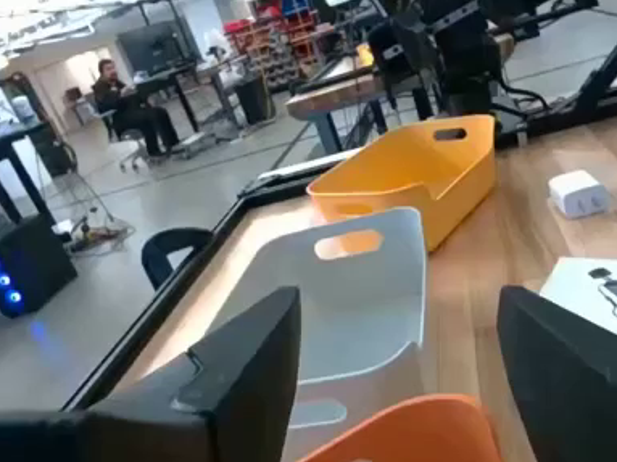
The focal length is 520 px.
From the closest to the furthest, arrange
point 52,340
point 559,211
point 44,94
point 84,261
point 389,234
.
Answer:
1. point 389,234
2. point 559,211
3. point 52,340
4. point 84,261
5. point 44,94

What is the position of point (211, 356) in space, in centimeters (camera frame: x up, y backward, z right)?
(-1.7, -7.4, -1.3)

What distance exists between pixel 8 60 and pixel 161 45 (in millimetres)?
1156

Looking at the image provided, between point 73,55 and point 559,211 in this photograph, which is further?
point 73,55

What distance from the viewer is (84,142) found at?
456.8 cm

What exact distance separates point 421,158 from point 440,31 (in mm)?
169

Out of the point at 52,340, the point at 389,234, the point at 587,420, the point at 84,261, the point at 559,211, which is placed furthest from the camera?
the point at 84,261

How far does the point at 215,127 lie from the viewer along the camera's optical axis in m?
4.788

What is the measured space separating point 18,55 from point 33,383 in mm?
2942

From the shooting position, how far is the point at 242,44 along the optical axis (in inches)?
181.24

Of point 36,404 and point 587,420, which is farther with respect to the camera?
point 36,404

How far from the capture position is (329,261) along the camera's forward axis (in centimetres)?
45.5

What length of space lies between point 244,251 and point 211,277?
57mm

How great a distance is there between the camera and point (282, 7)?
4.490m

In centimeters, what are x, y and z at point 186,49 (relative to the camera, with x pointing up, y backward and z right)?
(159.9, -467.9, -105.8)

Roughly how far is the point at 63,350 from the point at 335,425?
108.11 inches

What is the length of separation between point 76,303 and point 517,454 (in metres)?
3.312

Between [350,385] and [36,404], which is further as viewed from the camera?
[36,404]

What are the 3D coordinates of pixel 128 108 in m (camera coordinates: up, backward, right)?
(1.057, -4.651, -1.536)

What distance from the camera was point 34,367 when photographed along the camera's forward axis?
8.696 feet

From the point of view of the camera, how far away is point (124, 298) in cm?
299.9

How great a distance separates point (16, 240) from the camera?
3.346 metres

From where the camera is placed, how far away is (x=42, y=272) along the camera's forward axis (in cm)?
344.1
